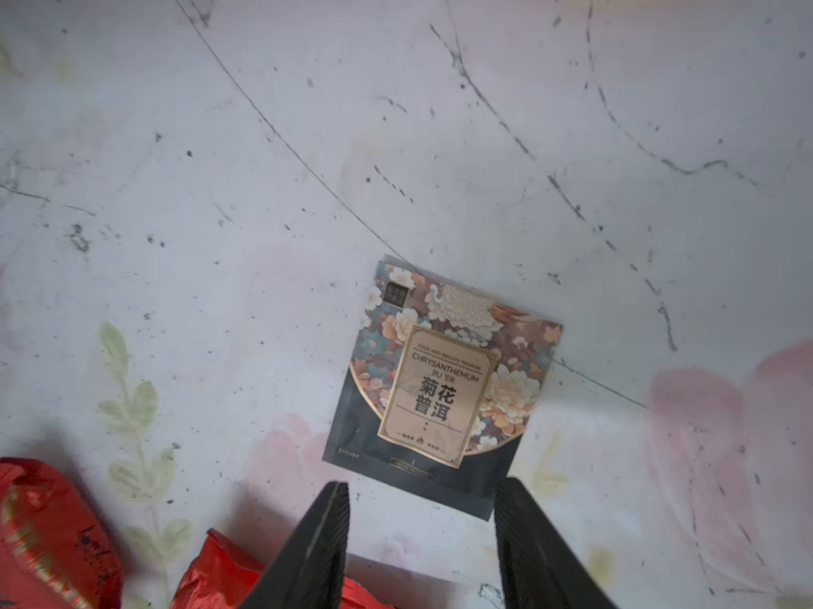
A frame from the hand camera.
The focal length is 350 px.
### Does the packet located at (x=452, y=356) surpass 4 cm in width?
yes

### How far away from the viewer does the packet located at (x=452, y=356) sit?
approx. 14.7 cm

